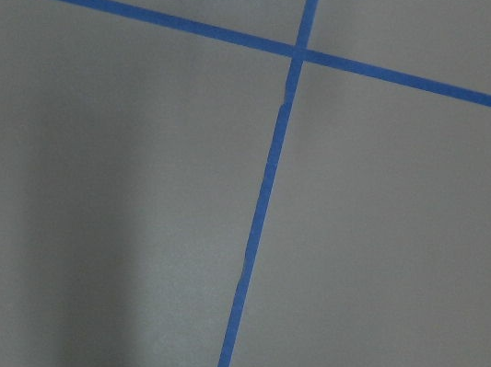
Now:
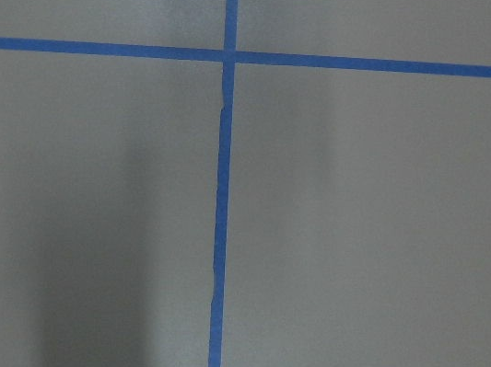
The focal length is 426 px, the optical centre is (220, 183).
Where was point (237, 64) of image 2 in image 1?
[305, 63]
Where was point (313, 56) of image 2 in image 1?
[380, 68]
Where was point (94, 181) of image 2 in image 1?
[147, 154]
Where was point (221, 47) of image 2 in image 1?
[293, 42]
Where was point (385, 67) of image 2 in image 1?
[446, 92]
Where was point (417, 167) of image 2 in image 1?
[452, 193]
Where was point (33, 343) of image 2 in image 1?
[68, 294]
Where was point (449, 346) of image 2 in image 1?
[440, 356]
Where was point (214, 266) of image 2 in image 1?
[246, 252]
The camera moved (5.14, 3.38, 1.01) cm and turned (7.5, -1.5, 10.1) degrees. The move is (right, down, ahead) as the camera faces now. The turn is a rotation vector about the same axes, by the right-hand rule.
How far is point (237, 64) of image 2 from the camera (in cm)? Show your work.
Same point in image 1: (305, 63)
Lens distortion: small
With the camera's turn undone = (305, 63) rotated by (-7.5, 1.5, -10.1) degrees = (297, 107)
Parallax in x = 297 - 237 = 60 px
Pixels from centre = 297 - 220 = 77 px
Depth = (focal length * move right - pixels from centre * move ahead) / parallax = (426 * 5.14 - 77 * 1.01) / 60 = (2189.64 - 77.77) / 60 = 2111.87 / 60 = 35.2 cm
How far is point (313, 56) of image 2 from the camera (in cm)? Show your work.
Same point in image 1: (380, 68)
Lens distortion: small
With the camera's turn undone = (380, 68) rotated by (-7.5, 1.5, -10.1) degrees = (370, 99)
Parallax in x = 370 - 313 = 57 px
Pixels from centre = 370 - 220 = 150 px
Depth = (focal length * move right - pixels from centre * move ahead) / parallax = (426 * 5.14 - 150 * 1.01) / 57 = (2189.64 - 151.5) / 57 = 2038.14 / 57 = 35.8 cm
